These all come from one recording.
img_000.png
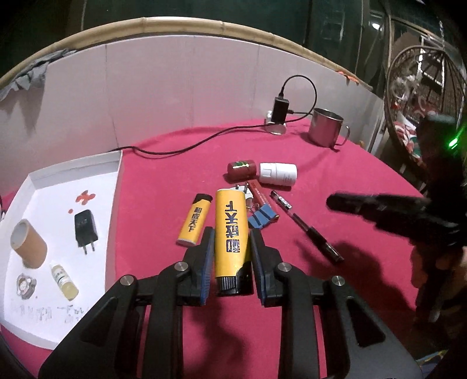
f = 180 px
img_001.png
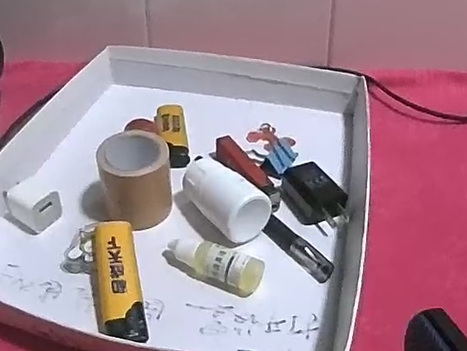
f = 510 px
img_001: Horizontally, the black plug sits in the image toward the right.
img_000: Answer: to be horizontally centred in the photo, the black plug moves right.
